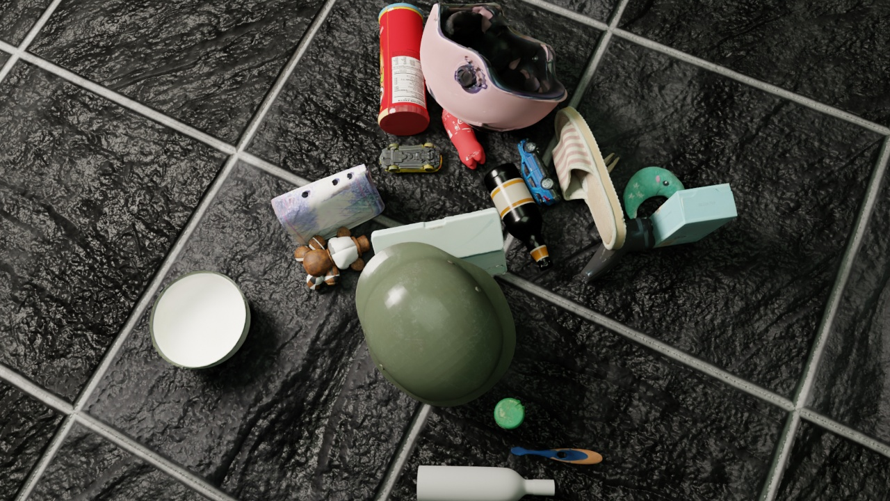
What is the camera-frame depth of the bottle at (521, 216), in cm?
103.2
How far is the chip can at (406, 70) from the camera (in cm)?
111.0
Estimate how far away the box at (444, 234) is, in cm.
98.7
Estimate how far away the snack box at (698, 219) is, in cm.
95.6
